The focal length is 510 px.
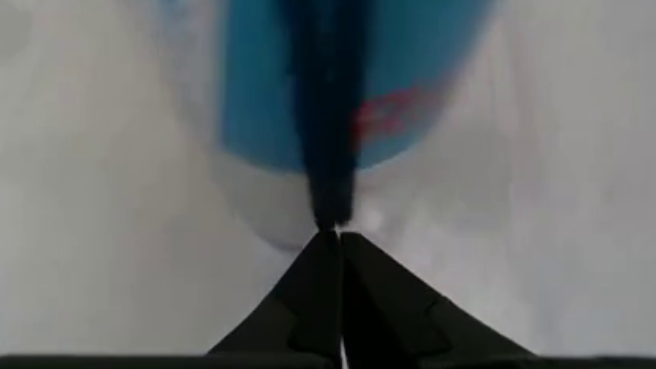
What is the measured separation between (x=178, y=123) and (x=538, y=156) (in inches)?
4.54

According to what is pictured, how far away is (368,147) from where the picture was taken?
0.160 meters

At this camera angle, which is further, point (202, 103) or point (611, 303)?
point (202, 103)

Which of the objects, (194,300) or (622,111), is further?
(622,111)

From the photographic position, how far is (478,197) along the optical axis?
0.501 feet

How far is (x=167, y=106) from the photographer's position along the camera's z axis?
173 millimetres

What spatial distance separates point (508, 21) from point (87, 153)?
0.155 metres

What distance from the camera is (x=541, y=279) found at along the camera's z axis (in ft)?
0.455

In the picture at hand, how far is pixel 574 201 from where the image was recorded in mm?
151

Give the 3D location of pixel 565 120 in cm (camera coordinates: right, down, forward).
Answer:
(7.5, -2.0, 16.6)

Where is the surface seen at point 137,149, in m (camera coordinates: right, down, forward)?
(-0.063, -0.012, 0.165)

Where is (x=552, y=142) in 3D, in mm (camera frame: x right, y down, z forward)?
(69, -13, 162)

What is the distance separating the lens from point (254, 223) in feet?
0.496

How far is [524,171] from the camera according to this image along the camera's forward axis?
6.18 inches

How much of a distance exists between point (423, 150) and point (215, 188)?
0.066 m

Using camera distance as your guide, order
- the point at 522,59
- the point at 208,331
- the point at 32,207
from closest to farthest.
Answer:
the point at 208,331, the point at 32,207, the point at 522,59

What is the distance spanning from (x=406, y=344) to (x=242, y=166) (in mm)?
107

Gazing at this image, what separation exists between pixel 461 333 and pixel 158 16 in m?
0.175

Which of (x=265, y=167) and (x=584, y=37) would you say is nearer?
(x=265, y=167)

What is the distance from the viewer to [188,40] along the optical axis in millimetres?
188

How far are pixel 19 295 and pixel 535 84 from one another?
173 mm

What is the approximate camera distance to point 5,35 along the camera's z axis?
0.192 m

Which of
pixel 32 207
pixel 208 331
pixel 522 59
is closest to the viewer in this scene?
pixel 208 331
